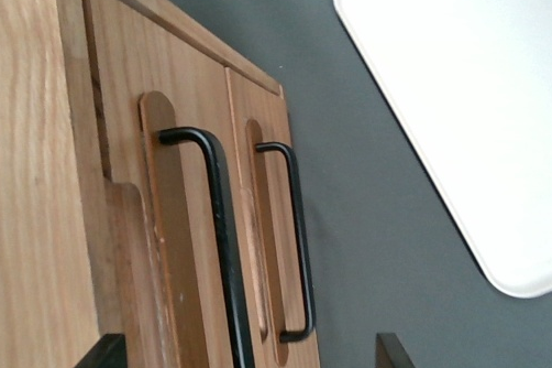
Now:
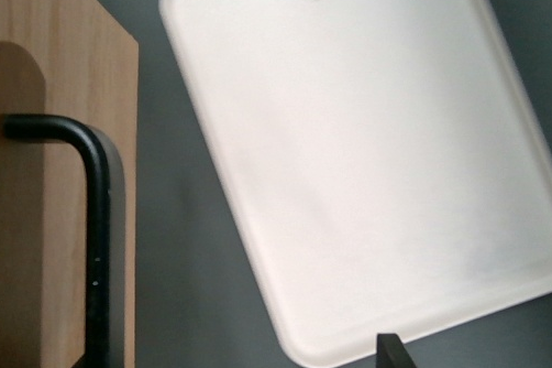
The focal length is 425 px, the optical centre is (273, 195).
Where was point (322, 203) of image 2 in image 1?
[506, 149]
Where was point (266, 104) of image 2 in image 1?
[440, 69]
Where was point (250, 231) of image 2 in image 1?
[439, 184]
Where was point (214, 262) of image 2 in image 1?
[410, 214]
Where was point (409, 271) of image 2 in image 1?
out of view
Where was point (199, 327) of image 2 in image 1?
[403, 271]
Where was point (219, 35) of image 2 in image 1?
[388, 17]
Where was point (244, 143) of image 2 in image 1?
[424, 108]
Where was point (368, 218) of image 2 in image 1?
out of view
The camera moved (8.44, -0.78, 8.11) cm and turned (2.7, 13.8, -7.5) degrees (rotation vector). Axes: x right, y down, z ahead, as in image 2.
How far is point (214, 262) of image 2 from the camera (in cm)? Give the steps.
In image 1: (410, 214)
Lens distortion: small
With the camera's turn undone = (410, 214) rotated by (-2.7, -13.8, 7.5) degrees = (299, 243)
Disparity in x = 299 - 214 = 85 px
Pixels from centre = 299 - 273 = 26 px
Depth = (focal length × move right - pixels from centre × move ahead) / disparity = (425 × 8.44 - 26 × 8.11) / 85 = (3587 - 210.86) / 85 = 3376.14 / 85 = 39.7 cm
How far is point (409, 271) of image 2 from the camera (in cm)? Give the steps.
In image 1: out of view, so can't triangulate
Depth by eye ≈ 38.0 cm
